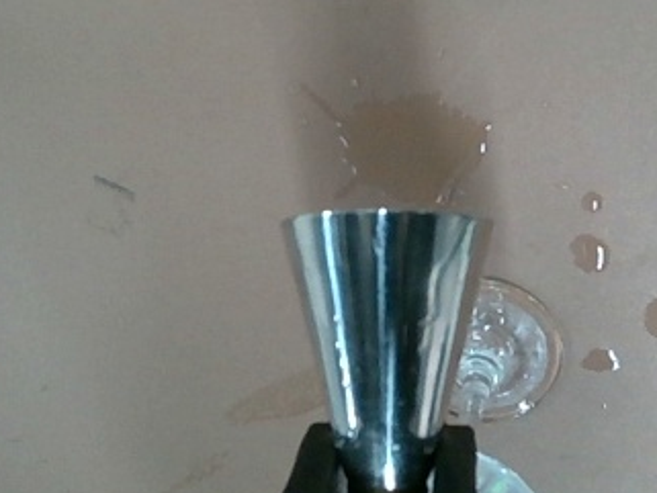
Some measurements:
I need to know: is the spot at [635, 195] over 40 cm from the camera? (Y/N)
N.
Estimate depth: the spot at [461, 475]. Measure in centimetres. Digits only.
13.9
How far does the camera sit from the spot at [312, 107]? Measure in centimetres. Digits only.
32.6
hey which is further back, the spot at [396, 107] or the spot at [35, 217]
spot at [35, 217]
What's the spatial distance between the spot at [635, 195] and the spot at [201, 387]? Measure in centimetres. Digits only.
22.1
